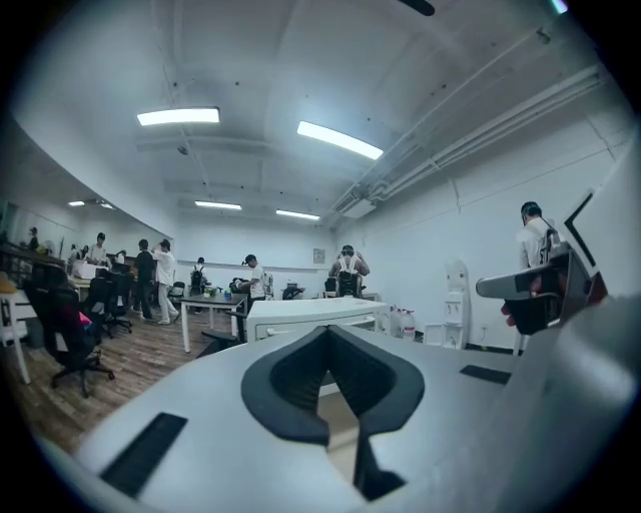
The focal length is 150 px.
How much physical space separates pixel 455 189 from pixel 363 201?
1923 mm

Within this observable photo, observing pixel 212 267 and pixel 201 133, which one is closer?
pixel 201 133

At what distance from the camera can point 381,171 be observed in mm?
2770

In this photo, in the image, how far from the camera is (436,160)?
5.719ft

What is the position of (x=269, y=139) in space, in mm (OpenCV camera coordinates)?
(-952, -2051, 2273)

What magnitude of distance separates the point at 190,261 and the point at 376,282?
527.8cm

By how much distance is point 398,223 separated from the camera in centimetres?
307.8

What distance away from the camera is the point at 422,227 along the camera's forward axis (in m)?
2.503

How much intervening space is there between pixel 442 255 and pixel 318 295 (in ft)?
12.833

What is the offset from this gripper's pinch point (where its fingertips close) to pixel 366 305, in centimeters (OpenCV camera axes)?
(12.9, 11.1, 34.4)

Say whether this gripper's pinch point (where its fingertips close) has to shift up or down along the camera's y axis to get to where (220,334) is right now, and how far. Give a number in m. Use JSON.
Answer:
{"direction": "down", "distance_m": 0.469}

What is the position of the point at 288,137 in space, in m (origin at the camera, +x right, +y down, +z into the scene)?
(-0.597, -2.045, 2.262)

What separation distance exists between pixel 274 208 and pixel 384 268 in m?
3.446

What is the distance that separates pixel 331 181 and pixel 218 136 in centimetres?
253.5

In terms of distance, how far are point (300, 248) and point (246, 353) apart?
505.7 cm

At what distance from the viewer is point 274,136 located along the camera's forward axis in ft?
7.274

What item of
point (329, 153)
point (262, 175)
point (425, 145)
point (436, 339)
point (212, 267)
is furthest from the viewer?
point (212, 267)

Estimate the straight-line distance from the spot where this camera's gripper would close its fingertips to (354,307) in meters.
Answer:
0.347

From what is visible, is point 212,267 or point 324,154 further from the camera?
point 212,267

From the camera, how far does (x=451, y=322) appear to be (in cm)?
162.7

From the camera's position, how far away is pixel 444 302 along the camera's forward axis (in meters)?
1.939

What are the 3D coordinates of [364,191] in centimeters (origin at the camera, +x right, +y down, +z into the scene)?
(96.1, -143.2, 331.5)

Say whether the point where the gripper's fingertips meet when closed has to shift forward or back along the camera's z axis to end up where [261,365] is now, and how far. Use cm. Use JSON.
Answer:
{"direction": "back", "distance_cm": 5.3}

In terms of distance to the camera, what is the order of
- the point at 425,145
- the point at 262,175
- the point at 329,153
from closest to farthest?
1. the point at 425,145
2. the point at 329,153
3. the point at 262,175

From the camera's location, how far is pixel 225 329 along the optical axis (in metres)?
2.556

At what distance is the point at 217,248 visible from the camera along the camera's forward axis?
406.4cm

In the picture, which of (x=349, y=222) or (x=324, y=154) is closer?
(x=324, y=154)
